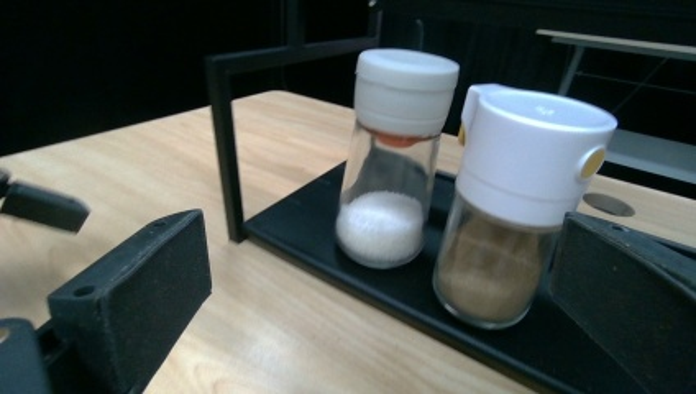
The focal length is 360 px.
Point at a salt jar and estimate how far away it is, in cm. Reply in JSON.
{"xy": [404, 77], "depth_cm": 18.2}
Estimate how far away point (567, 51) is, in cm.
163.6
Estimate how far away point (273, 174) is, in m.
0.382
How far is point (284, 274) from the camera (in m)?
0.254
